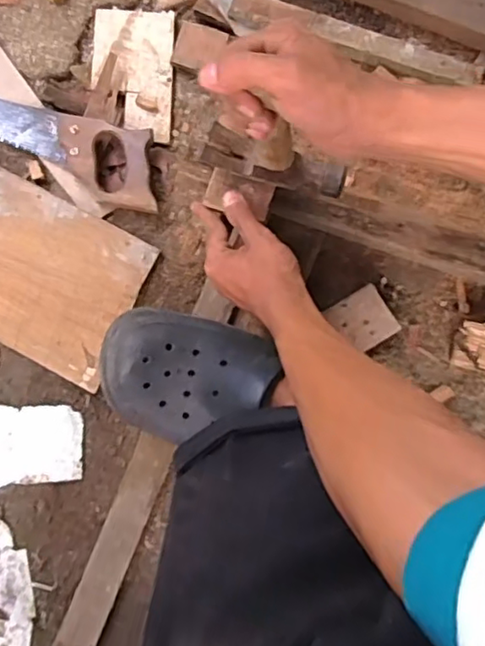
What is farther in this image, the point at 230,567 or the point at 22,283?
the point at 22,283

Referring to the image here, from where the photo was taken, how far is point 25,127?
67.8cm

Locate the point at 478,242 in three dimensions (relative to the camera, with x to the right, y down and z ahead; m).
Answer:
(0.232, -0.087, 0.631)

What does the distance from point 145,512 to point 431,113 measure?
1.579 ft

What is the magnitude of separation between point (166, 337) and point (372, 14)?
0.49 m

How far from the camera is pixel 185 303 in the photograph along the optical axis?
2.320 feet

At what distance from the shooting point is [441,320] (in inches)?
28.41

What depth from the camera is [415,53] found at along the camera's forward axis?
69.3 centimetres

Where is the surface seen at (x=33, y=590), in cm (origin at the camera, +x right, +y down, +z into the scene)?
(-22.2, 26.6, 70.1)

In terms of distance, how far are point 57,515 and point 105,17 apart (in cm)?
57.9

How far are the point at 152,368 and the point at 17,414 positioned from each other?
206mm

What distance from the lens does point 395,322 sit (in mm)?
694

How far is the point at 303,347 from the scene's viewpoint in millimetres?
427

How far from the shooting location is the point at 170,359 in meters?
0.58

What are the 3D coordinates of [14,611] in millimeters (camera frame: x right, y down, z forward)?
(-239, 284, 695)

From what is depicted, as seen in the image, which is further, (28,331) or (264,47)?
(28,331)

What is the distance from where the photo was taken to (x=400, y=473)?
0.29 metres

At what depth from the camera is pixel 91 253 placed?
2.230 ft

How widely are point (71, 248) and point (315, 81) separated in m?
0.43

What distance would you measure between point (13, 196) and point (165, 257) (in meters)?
0.19
